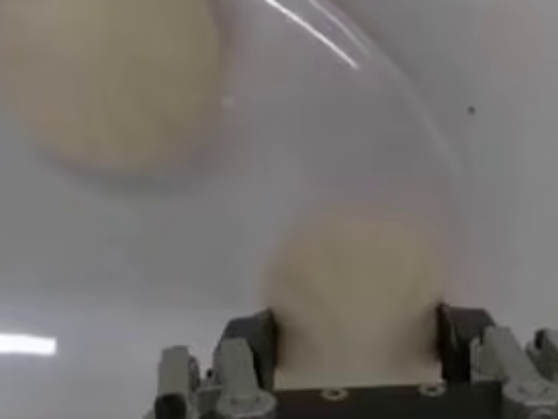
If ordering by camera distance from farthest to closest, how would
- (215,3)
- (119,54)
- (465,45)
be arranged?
(465,45), (215,3), (119,54)

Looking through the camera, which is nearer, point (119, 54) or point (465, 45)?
point (119, 54)

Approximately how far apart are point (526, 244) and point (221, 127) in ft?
0.479

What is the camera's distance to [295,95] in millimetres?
273

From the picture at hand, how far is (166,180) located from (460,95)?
133mm

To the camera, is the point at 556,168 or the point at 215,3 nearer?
the point at 215,3

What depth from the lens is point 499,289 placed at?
0.296 metres

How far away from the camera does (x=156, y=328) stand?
0.868 ft

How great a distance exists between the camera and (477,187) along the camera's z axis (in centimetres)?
29.4

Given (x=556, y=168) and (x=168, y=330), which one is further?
(x=556, y=168)

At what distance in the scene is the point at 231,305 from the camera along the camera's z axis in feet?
0.885

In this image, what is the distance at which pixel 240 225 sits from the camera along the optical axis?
270 mm

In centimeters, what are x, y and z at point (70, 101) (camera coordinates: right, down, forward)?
(-7.1, -3.7, 23.3)

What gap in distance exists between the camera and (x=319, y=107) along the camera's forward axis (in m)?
0.275

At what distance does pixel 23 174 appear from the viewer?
0.254 meters

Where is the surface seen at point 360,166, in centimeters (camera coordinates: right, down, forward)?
(3.4, -1.8, 27.8)

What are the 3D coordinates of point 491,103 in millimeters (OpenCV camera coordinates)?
(96, -48, 296)

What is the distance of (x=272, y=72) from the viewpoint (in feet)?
0.888

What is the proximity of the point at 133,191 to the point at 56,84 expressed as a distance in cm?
5.1

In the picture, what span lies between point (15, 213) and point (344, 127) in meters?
0.131

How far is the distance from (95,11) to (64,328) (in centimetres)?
11.6

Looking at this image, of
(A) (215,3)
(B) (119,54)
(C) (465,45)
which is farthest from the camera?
(C) (465,45)

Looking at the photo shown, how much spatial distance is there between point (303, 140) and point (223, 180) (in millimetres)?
36
